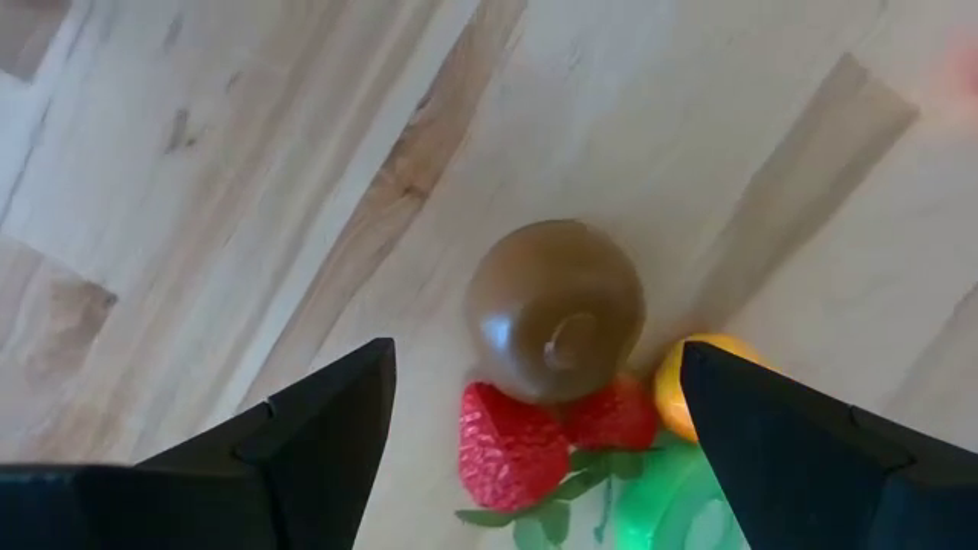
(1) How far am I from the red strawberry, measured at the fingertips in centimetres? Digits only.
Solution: 3.3
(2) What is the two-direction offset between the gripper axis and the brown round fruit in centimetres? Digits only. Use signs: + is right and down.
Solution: [+0.5, -0.7]
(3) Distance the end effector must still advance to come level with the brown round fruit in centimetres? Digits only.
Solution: 1.4
